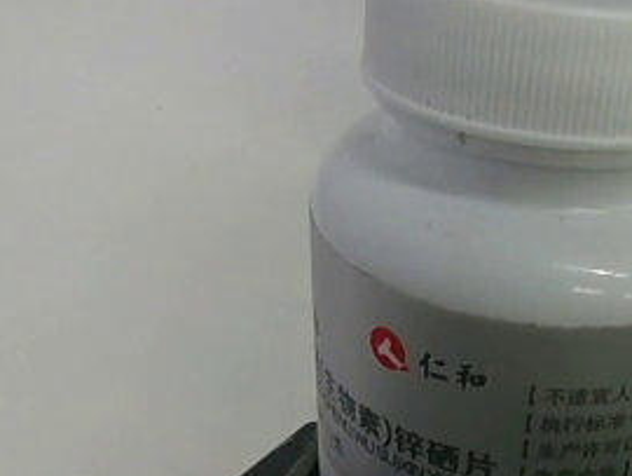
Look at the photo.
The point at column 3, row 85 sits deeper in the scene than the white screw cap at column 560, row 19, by 39.4 centimeters.
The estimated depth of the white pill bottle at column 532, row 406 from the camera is 8.4 centimeters.
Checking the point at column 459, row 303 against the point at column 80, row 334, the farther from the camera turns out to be the point at column 80, row 334.
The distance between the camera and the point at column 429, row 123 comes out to 8.2 centimeters.
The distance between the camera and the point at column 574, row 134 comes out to 7.6 centimeters.
